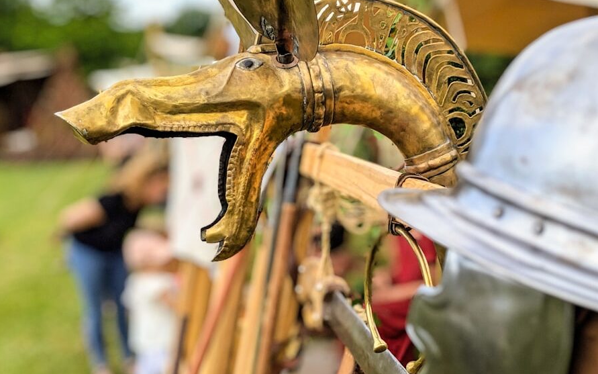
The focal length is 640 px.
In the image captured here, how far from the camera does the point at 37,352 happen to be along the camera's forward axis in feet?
14.2

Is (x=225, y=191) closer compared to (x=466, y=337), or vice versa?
(x=466, y=337)

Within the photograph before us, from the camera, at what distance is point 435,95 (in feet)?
2.93

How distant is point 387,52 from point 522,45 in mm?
3460

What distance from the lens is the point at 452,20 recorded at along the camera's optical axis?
3.41 metres

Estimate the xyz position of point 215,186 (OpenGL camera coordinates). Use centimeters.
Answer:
(-26, 0, -197)

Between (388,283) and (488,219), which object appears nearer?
(488,219)

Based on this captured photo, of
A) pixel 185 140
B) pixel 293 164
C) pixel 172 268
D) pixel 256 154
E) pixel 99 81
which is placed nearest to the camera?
pixel 256 154

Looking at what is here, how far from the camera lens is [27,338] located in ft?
14.9

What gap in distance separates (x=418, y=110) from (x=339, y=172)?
30cm

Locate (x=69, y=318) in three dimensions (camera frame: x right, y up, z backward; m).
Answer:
(-1.79, -1.03, -5.00)

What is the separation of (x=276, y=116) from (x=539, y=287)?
388 mm

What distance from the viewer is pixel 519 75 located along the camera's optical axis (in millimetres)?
566

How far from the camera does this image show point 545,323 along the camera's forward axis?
0.49 meters

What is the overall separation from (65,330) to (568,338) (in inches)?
187

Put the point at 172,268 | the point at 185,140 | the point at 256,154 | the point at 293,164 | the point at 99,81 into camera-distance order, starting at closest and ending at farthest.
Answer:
the point at 256,154, the point at 293,164, the point at 185,140, the point at 172,268, the point at 99,81

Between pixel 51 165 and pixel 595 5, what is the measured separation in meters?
15.2

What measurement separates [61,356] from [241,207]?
3989 millimetres

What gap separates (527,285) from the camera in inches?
19.2

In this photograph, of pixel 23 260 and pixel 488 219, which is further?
pixel 23 260

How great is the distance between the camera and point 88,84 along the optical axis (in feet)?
72.4

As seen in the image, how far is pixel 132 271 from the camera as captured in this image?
351cm

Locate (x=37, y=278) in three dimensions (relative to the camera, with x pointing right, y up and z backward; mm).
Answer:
(-2466, -869, -6058)
